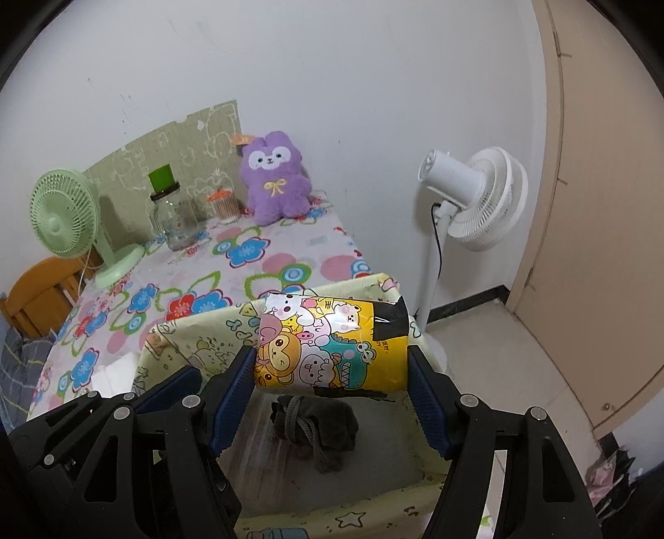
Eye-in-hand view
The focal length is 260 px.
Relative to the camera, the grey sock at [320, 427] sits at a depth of 13.9 centimeters.
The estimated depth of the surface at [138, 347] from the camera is 28.5 centimeters.
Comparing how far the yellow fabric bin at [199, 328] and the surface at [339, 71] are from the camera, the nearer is the yellow fabric bin at [199, 328].
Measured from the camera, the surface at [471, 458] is 4.7 centimeters away.
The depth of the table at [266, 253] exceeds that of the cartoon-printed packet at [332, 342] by 30.8 centimeters.
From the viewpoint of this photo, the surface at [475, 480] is 4.0 centimeters away.
